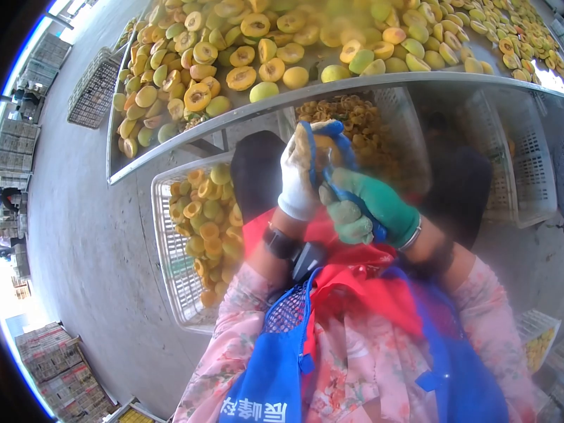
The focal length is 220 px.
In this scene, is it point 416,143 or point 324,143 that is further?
point 416,143

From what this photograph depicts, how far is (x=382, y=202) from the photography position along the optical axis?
23.9 centimetres

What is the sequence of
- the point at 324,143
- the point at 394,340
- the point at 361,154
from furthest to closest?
1. the point at 361,154
2. the point at 324,143
3. the point at 394,340

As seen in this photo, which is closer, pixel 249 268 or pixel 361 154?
pixel 249 268

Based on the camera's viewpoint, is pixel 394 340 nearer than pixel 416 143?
Yes

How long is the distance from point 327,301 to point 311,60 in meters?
0.486

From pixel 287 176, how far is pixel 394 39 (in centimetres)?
38.7

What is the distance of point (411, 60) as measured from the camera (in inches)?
11.79

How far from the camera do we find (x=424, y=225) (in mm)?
243

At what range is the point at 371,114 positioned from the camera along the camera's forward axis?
0.670 m

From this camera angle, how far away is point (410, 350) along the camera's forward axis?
5.71 inches

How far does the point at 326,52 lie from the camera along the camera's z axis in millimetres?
396

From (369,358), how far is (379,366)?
13 millimetres

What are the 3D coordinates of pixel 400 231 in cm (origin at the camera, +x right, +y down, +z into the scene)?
(15.1, 2.6, 24.8)

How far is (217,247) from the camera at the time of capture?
66.6 cm

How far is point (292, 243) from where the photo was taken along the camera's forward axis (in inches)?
12.75

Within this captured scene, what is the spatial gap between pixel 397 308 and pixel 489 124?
75.3 cm

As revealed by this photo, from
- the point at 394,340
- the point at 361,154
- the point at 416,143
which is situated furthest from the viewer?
the point at 361,154

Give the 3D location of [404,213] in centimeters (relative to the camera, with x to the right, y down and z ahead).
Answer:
(15.4, 0.3, 24.1)

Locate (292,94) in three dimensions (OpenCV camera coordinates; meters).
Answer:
(0.014, -0.208, 0.346)

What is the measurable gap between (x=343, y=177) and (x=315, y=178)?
41 millimetres

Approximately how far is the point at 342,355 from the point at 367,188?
0.616ft

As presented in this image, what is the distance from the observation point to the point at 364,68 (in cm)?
32.6
